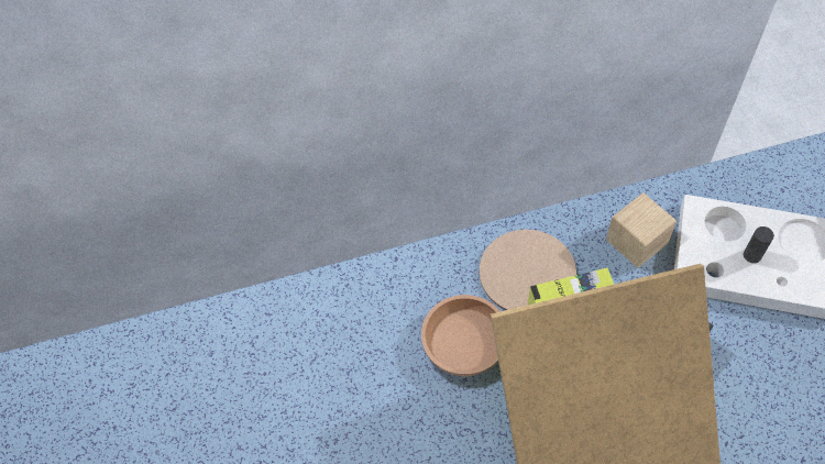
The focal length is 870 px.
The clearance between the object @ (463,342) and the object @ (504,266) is 0.4 inches.
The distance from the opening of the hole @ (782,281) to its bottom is 0.2 inches.
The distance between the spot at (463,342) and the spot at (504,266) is 3.5 inches.
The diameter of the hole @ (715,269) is 0.7 inches.
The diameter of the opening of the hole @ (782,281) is 0.4 inches.
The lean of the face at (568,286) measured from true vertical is 90°.
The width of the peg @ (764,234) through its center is 0.7 inches.
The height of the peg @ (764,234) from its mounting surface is 1.5 inches.
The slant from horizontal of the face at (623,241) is 90°.
